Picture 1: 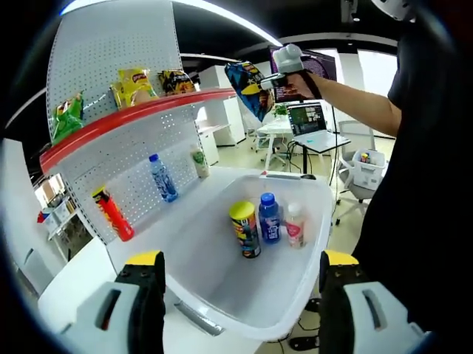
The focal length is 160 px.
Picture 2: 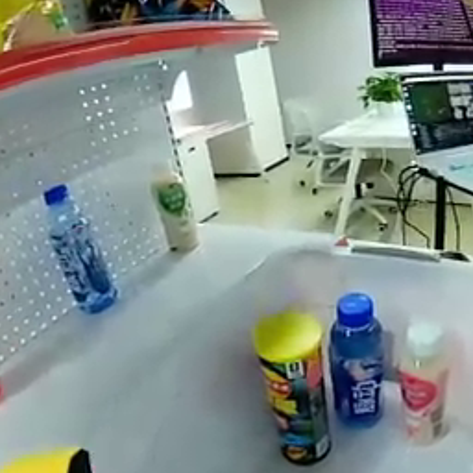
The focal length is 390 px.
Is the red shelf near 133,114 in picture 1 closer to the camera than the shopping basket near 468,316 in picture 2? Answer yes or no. yes
